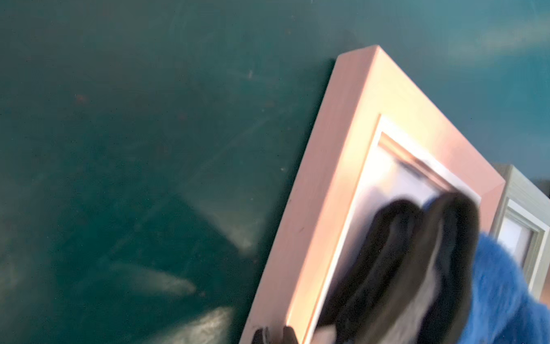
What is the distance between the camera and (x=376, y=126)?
0.326ft

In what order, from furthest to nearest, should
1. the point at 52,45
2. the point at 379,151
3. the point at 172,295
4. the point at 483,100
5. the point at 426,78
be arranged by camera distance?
the point at 483,100 > the point at 426,78 > the point at 379,151 > the point at 172,295 > the point at 52,45

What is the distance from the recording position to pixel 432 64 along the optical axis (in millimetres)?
139

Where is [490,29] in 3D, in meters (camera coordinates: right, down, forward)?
(0.128, -0.080, 0.160)

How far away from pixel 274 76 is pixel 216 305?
3.14 inches

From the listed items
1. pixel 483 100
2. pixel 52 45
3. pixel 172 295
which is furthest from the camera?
pixel 483 100

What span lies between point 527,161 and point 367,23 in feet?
0.674

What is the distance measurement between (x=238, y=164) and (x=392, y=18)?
0.092 meters

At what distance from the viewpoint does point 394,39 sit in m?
0.122

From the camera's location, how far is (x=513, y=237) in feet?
0.700

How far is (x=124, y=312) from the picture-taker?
0.085 meters

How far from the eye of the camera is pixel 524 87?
195 mm

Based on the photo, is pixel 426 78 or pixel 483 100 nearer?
pixel 426 78

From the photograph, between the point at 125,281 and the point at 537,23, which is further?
the point at 537,23

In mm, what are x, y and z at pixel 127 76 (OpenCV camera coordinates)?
(-40, -24, 74)

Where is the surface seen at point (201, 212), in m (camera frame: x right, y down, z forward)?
(-0.025, 0.013, 0.092)

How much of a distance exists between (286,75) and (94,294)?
0.290 feet

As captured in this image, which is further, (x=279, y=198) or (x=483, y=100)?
(x=483, y=100)

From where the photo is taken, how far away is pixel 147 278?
0.087m

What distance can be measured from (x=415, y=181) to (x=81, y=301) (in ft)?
0.455

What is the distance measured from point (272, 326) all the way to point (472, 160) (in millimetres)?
128

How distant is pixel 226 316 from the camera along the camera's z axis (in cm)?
10.4

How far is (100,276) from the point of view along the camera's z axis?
8.0cm
